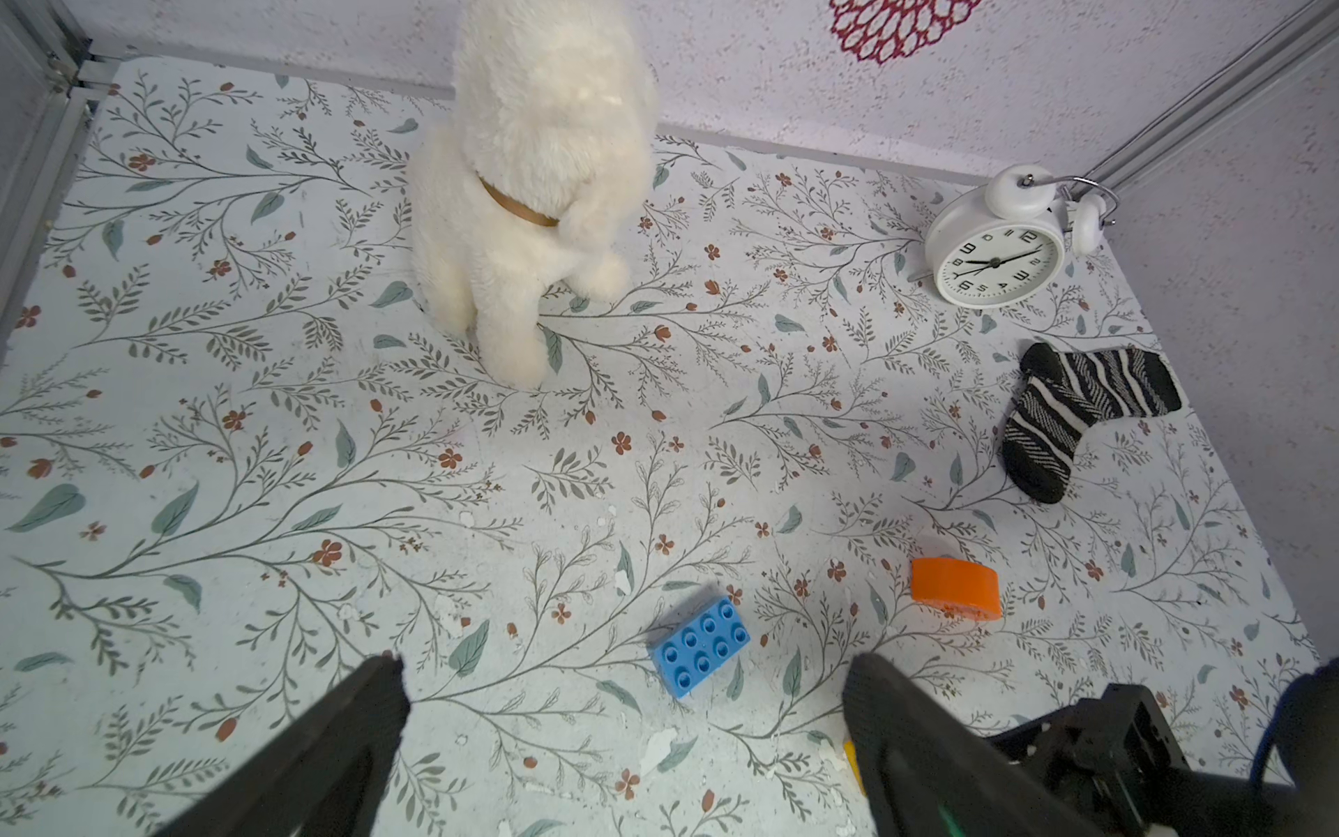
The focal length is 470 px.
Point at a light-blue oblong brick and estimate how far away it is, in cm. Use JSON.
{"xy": [701, 646], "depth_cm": 31.4}
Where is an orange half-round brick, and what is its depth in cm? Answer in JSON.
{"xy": [955, 588], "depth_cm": 36.0}
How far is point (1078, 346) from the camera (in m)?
0.54
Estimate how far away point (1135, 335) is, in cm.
56.5
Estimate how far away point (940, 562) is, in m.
0.37
